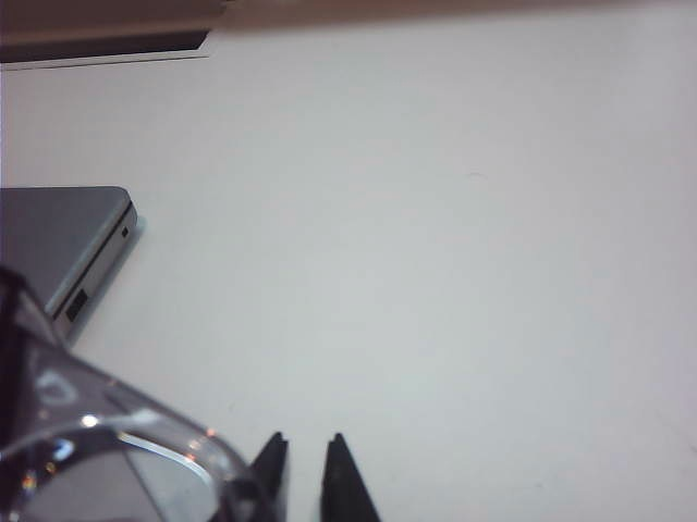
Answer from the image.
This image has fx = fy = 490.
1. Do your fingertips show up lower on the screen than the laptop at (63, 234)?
Yes.
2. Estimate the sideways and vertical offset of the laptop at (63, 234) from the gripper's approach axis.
Left: 11.8 cm, down: 2.0 cm.
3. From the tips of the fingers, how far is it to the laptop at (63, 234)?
About 17.1 cm.
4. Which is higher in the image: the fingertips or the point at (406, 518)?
The fingertips.
